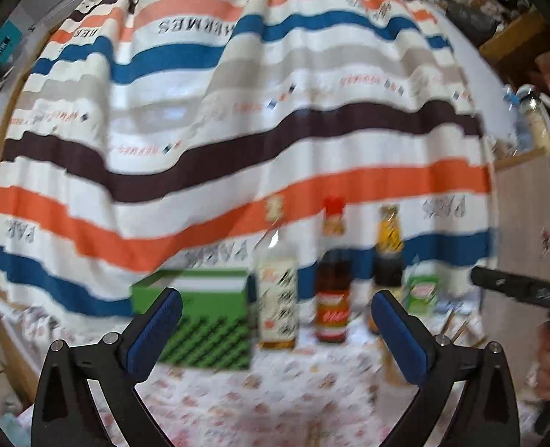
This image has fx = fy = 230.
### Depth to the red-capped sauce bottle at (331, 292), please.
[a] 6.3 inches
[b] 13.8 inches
b

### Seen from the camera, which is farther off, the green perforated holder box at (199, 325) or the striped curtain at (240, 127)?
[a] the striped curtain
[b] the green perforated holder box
a

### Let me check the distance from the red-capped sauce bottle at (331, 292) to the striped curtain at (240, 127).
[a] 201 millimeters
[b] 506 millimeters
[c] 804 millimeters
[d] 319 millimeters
d

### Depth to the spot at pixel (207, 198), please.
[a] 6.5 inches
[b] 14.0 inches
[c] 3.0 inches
b

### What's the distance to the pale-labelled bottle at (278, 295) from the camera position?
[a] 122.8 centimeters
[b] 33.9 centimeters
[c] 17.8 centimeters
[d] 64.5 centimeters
b

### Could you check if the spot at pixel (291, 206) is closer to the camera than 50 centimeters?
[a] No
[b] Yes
b

